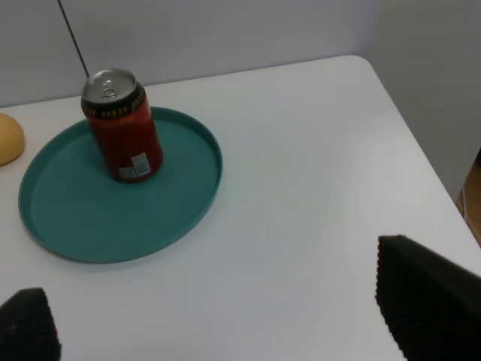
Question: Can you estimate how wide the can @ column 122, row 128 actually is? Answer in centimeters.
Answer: 5.9 cm

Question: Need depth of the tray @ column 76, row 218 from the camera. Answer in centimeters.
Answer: 46.1 cm

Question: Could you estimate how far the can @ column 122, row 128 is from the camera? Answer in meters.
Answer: 0.429 m

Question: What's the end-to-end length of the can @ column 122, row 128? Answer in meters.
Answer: 0.117 m

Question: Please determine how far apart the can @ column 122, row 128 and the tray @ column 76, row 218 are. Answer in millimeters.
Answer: 108 mm

